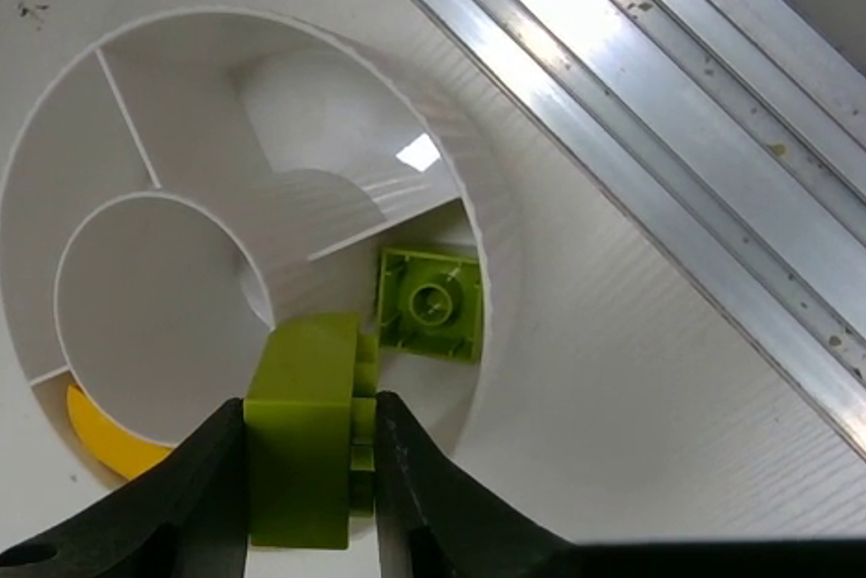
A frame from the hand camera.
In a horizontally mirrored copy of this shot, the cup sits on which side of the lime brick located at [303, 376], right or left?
Right.
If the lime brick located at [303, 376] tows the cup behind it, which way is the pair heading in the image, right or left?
Right.
